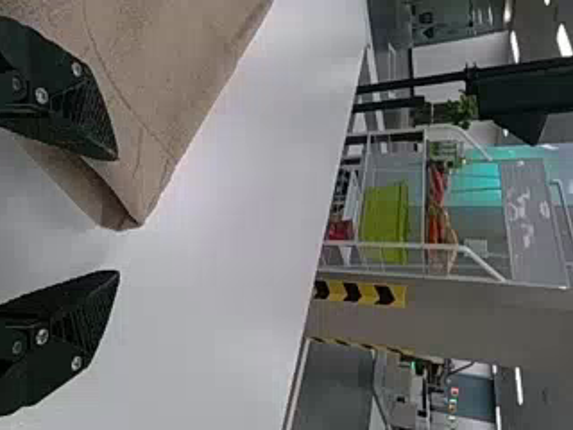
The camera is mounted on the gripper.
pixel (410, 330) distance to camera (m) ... 2.5
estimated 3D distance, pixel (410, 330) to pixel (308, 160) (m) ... 2.2
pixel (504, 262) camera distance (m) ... 2.2
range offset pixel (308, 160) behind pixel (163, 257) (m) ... 0.3
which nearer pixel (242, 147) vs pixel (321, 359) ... pixel (242, 147)
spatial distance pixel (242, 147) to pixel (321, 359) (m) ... 3.6
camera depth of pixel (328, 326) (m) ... 2.8
